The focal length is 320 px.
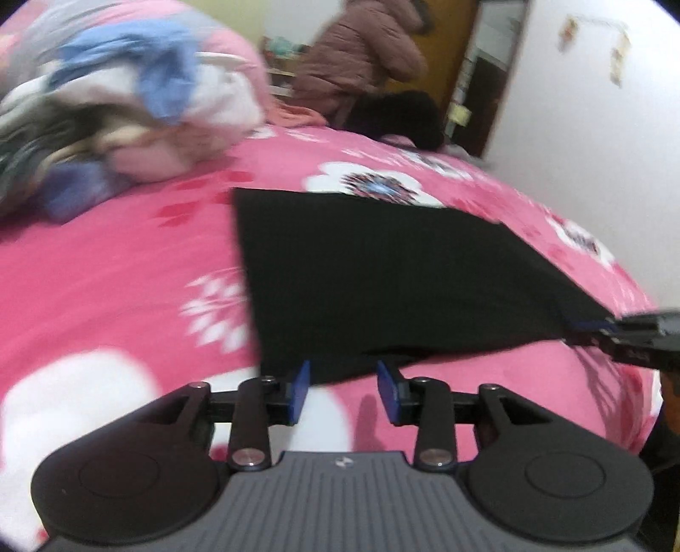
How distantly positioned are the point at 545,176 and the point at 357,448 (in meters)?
1.893

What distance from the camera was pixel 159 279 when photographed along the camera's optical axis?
20.9 centimetres

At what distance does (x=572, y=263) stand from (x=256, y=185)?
0.583m

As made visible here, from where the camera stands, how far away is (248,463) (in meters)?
0.058

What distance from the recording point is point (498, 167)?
180.0 centimetres

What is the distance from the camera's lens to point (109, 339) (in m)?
0.154

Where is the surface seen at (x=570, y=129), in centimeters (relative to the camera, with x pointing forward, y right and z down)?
(123.5, 124.9, -89.5)

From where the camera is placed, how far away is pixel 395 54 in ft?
2.637

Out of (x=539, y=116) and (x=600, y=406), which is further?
(x=539, y=116)

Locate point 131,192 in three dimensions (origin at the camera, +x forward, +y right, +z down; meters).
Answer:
(0.330, -0.266, -0.130)

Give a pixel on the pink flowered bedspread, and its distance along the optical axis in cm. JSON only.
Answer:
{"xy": [106, 276], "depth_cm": 19.5}

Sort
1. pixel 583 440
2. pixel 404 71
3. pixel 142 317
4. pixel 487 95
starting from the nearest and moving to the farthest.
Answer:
1. pixel 583 440
2. pixel 142 317
3. pixel 404 71
4. pixel 487 95

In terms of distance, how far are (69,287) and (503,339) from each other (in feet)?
1.125

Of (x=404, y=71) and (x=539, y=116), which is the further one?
(x=539, y=116)

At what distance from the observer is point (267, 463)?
0.060 metres

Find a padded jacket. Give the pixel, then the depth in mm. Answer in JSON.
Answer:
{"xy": [361, 55], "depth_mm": 828}

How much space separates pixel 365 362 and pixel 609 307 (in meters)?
0.460

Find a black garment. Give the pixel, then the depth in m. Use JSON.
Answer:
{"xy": [382, 271], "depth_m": 0.283}

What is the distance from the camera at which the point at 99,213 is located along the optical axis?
0.269 m

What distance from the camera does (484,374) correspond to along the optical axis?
208 millimetres
